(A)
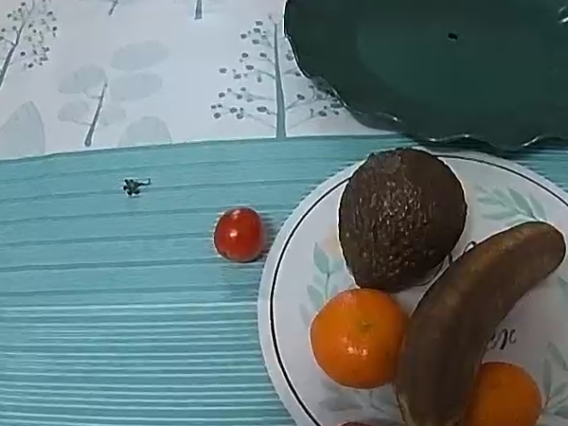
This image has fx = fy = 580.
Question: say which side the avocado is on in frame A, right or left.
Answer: Right.

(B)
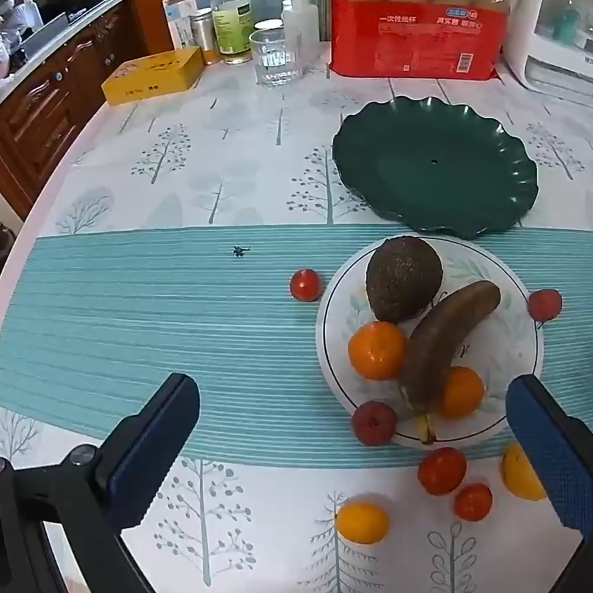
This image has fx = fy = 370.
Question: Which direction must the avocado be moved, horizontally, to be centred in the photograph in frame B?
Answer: Left.

